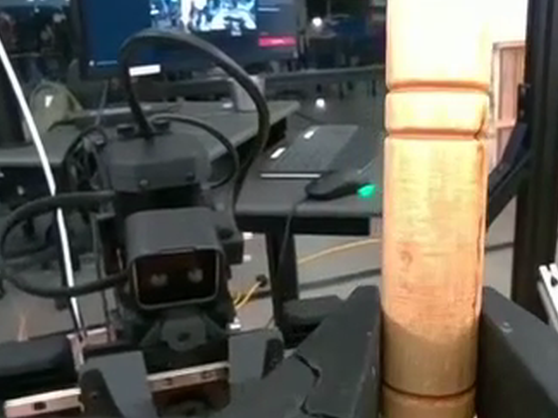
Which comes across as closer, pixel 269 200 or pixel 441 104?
pixel 441 104

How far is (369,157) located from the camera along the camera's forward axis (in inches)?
43.78

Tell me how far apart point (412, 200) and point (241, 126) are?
3.774 ft

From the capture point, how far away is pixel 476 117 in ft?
0.28

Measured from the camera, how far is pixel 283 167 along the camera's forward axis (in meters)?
1.10

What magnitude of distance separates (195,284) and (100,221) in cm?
8.4

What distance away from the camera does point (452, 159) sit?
0.278 ft

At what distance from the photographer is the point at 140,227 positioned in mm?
303

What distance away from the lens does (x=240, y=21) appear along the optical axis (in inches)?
46.29

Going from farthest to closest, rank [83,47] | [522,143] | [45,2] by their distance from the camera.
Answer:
[45,2] > [83,47] > [522,143]

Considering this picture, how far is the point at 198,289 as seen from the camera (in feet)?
1.03

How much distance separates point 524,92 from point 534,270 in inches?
7.20

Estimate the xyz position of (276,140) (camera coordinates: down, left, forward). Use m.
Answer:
(-0.155, 0.000, 1.279)

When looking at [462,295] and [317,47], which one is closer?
[462,295]

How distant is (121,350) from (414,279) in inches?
9.70

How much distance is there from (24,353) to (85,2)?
72.0cm

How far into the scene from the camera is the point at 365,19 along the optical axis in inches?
133.40

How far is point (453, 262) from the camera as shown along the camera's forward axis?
87 mm

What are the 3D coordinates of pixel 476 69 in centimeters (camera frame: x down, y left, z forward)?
(-2.2, -3.0, 8.3)

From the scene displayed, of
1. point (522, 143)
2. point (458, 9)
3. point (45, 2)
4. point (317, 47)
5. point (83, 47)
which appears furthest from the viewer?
point (317, 47)

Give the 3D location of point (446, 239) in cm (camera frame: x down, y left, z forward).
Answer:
(0.5, -2.7, 8.6)

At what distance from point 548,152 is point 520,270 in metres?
0.13

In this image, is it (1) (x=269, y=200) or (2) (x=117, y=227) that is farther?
(1) (x=269, y=200)
